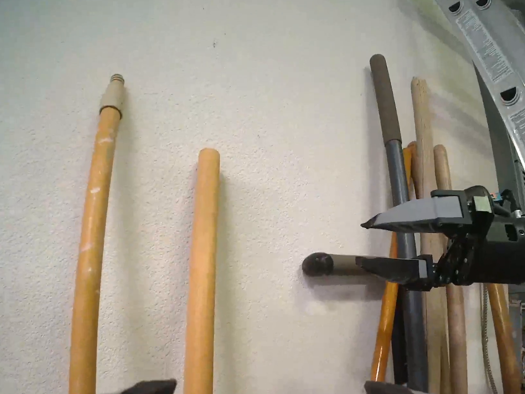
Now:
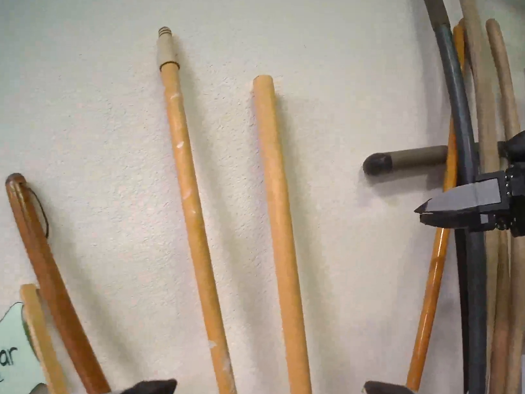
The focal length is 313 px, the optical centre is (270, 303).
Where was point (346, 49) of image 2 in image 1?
[299, 149]
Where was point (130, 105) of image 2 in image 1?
[56, 142]
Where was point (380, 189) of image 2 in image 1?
[319, 292]
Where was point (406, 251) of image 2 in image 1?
[342, 363]
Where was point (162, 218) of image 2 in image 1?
[55, 276]
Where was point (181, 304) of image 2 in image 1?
[53, 392]
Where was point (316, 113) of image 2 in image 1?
[260, 202]
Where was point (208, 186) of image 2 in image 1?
[123, 250]
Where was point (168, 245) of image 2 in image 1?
[53, 310]
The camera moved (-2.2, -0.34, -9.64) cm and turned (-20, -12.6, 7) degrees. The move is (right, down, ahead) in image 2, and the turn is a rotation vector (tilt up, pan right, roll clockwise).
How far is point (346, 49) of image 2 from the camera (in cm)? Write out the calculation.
Same point in image 1: (299, 149)
Lens distortion: too large to triangulate
Depth by eye ≈ 48.0 cm
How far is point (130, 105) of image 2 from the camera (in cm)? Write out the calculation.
Same point in image 1: (56, 142)
Lens distortion: too large to triangulate
Depth by eye ≈ 41.2 cm
